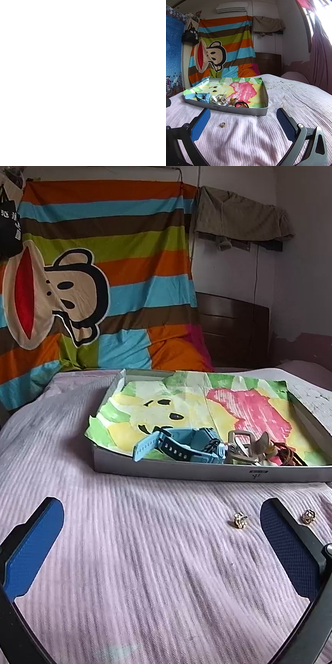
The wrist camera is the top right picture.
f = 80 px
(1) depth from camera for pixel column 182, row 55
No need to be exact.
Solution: ~0.9 m
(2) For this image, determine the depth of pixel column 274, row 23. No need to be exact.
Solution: ~1.4 m
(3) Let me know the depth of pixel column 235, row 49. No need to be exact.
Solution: ~1.4 m
